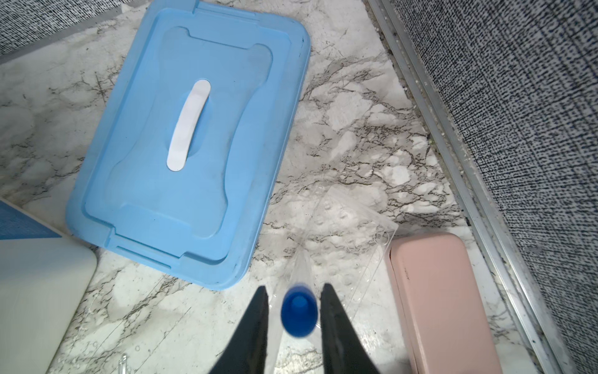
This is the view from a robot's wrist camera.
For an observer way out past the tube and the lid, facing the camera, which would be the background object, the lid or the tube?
the tube
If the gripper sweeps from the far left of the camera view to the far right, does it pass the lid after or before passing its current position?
before
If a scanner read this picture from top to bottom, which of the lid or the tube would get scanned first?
the lid
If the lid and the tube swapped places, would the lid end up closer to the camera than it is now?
yes
